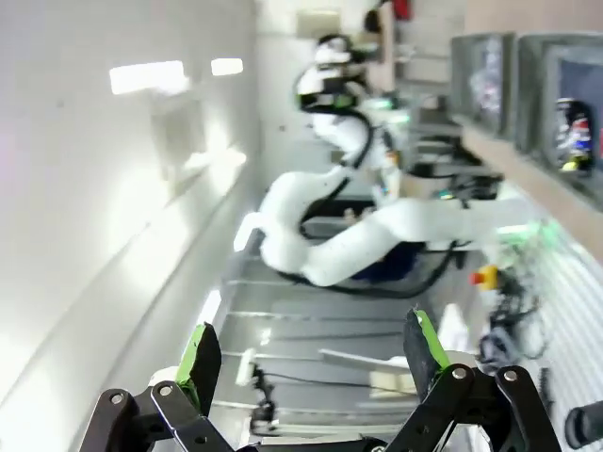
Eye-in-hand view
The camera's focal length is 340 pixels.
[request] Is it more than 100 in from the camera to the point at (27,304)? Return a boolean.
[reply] false
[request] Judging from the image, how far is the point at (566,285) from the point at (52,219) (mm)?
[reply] 2123 mm
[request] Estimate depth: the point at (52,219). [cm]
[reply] 150.5 cm
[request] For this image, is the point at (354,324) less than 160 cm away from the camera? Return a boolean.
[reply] false
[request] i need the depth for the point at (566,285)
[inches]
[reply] 23.8 in
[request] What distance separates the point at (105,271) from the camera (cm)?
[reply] 194.5 cm
